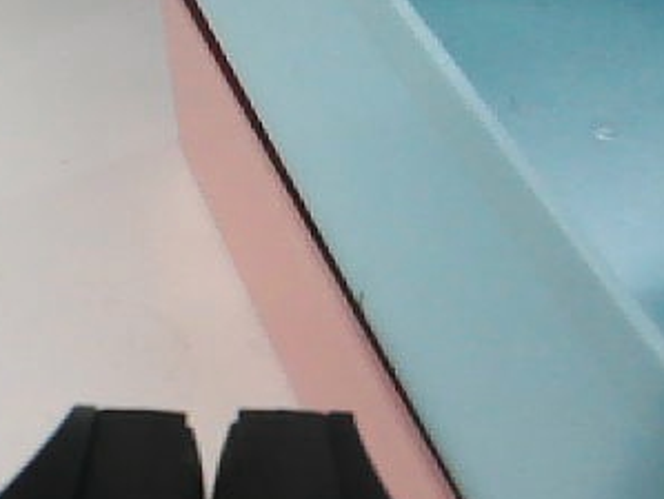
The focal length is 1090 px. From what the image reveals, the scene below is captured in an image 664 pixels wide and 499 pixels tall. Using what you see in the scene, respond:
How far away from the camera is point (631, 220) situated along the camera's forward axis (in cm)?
37.6

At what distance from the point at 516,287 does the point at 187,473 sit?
4.61 inches

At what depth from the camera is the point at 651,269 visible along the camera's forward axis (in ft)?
1.20

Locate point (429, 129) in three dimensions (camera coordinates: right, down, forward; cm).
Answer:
(1.9, -2.4, 22.4)

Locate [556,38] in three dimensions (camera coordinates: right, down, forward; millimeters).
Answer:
(83, -80, 429)

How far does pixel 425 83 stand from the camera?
220 mm

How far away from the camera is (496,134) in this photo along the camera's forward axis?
0.20 m

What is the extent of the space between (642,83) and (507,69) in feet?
0.16

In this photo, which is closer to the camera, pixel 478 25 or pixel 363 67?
pixel 363 67

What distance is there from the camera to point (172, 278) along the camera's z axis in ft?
1.37

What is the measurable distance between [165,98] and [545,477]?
317 millimetres

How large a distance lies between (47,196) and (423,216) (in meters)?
0.25

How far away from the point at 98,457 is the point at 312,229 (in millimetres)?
214

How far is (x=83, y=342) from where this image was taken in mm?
395

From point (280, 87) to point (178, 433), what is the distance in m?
0.21

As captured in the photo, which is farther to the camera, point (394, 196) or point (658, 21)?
point (658, 21)

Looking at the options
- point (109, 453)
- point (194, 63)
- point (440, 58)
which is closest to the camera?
point (109, 453)

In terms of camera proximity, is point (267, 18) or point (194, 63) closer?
point (267, 18)

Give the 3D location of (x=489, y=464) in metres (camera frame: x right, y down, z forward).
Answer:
(0.032, 0.045, 0.234)

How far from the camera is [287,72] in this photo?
29.6cm

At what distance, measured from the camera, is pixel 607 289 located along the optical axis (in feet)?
0.57

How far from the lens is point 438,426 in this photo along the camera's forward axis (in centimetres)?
25.4

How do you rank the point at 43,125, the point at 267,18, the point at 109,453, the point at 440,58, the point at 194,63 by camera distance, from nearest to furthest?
1. the point at 109,453
2. the point at 440,58
3. the point at 267,18
4. the point at 194,63
5. the point at 43,125
